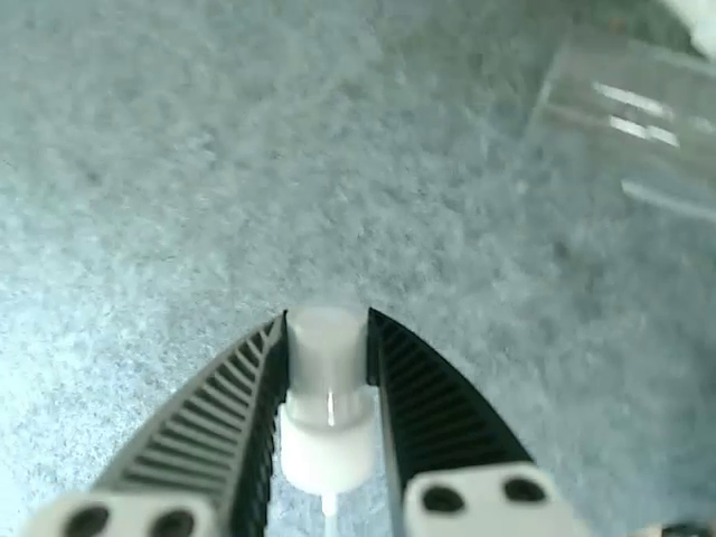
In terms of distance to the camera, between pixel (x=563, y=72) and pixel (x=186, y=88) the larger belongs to pixel (x=186, y=88).
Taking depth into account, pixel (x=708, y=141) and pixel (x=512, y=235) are 8.0 cm apart.
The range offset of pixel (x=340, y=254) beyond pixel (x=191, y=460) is 16.2 cm.
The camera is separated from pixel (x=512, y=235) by 22.1 cm.
